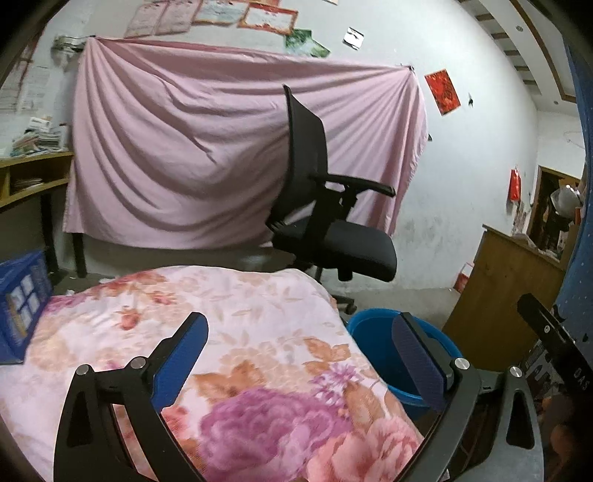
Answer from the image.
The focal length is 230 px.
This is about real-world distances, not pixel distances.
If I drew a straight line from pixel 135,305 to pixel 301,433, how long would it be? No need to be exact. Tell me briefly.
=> Looks like 26 cm.
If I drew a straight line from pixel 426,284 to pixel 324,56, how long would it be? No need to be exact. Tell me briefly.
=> Looks like 186 cm.
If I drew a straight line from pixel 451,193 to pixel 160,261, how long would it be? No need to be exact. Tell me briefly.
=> Looks like 204 cm.
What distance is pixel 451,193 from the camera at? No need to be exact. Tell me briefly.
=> 145 cm.
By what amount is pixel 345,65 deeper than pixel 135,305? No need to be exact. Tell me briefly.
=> Roughly 63 cm farther from the camera.
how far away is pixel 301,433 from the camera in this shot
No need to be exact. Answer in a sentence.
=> It's about 15 cm away.
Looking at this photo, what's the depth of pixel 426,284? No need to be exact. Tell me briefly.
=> Depth: 174 cm.
